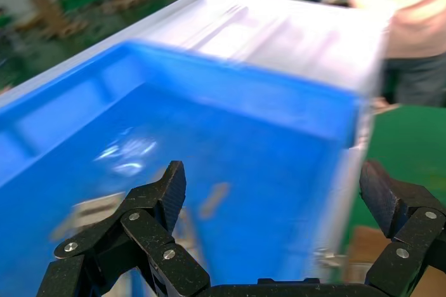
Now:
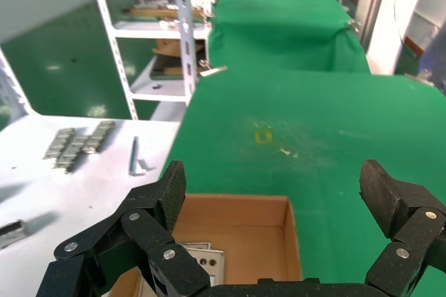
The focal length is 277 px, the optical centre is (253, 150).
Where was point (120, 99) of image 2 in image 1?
hidden
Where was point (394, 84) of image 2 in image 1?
out of view
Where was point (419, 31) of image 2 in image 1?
out of view
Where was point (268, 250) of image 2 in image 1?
[427, 286]
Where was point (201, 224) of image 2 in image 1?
[372, 254]
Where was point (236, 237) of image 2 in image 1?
hidden
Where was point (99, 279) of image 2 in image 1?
on the gripper
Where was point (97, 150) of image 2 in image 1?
hidden
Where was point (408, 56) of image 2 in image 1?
out of view
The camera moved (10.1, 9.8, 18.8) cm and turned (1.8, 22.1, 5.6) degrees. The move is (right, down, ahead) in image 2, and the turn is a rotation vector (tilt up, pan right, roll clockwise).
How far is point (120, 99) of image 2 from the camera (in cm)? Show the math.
Same point in image 1: hidden, so can't triangulate
Depth ≈ 193.6 cm
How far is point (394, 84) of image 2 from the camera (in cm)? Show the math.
Same point in image 1: out of view, so can't triangulate
Depth ≈ 69.4 cm
